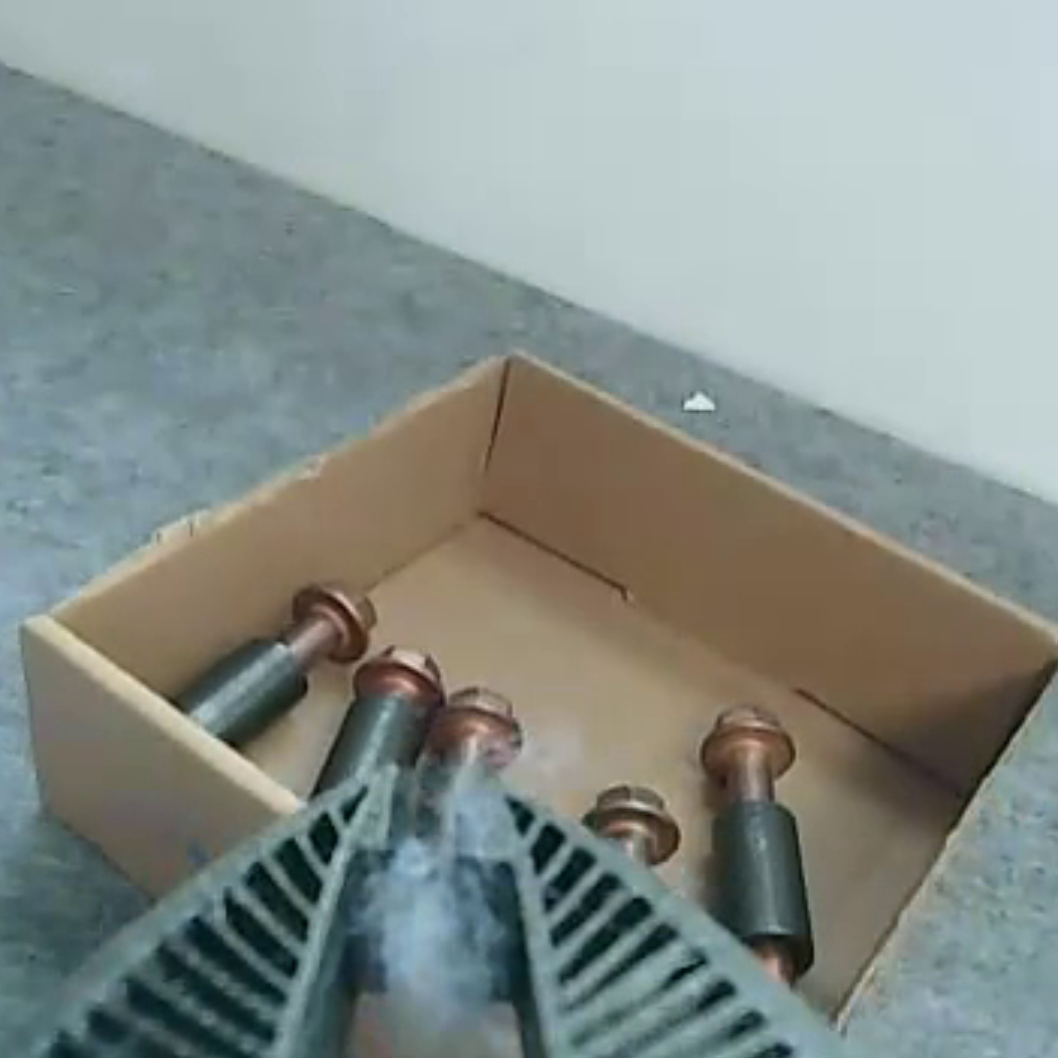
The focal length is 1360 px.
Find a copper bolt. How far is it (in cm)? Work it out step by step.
Location: (631, 818)
Opposite edges: (602, 796), (674, 845)
Apparent span = √((674 − 602)² + (845 − 796)²) = 87 px
Physical span ≈ 1.8 cm
Depth = focal length × physical span / apparent span = 1360 × 1.8 / 87 = 28.1 cm
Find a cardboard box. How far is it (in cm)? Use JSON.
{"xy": [592, 565], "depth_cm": 36.0}
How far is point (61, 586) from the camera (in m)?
0.328
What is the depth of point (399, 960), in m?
0.109
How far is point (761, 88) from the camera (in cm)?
42.4
